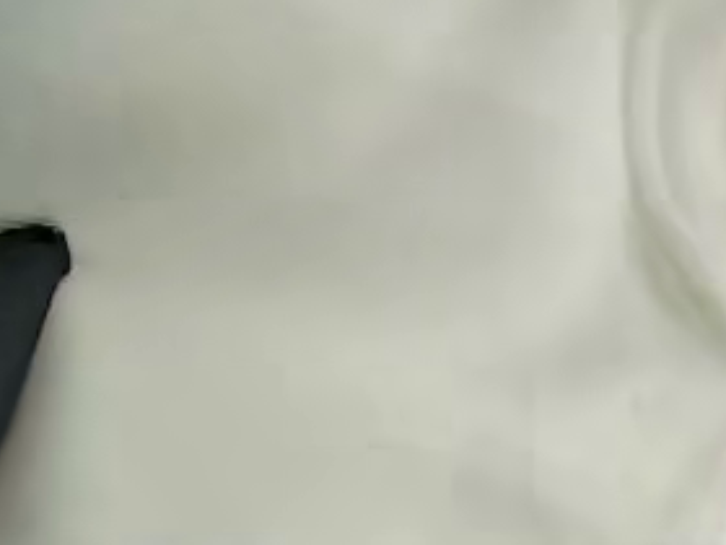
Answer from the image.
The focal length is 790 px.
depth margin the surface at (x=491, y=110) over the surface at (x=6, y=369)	41 millimetres
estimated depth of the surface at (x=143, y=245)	107 millimetres
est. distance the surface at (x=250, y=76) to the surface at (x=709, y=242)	105 millimetres
